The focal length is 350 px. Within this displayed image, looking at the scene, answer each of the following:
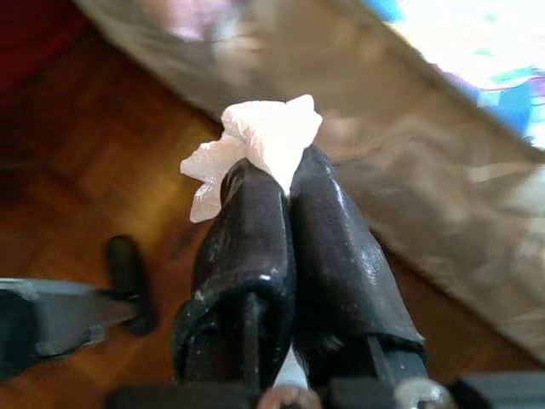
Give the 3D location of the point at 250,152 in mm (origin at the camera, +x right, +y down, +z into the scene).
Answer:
(-5, -11, 74)

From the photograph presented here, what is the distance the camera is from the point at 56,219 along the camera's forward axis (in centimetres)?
79.8

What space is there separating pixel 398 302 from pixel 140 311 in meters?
0.679

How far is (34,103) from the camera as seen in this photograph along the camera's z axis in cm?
83.2

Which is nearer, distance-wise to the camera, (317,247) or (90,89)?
(317,247)

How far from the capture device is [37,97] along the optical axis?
827 mm

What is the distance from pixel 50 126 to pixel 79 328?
628 mm

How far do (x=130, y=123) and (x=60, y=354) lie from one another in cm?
56.0

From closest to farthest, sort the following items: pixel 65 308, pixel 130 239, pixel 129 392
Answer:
pixel 129 392, pixel 65 308, pixel 130 239

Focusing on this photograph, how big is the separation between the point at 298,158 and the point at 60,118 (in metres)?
0.939

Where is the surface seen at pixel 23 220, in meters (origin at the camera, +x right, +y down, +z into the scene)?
(-0.602, 0.042, 0.812)

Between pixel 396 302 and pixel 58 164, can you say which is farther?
pixel 58 164

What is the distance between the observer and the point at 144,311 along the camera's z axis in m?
0.653

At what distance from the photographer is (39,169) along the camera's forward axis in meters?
0.824

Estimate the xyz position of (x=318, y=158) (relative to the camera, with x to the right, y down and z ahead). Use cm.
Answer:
(1.0, -1.0, 7.5)

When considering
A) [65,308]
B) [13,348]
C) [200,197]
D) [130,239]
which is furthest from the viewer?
[130,239]

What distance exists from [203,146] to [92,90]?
860mm

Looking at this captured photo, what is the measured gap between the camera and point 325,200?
63mm

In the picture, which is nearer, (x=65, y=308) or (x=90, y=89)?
(x=65, y=308)

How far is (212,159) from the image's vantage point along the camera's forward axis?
10.2cm

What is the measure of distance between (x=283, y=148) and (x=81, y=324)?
0.438 m

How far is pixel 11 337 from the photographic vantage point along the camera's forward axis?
320 mm

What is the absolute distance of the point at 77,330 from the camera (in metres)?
0.397
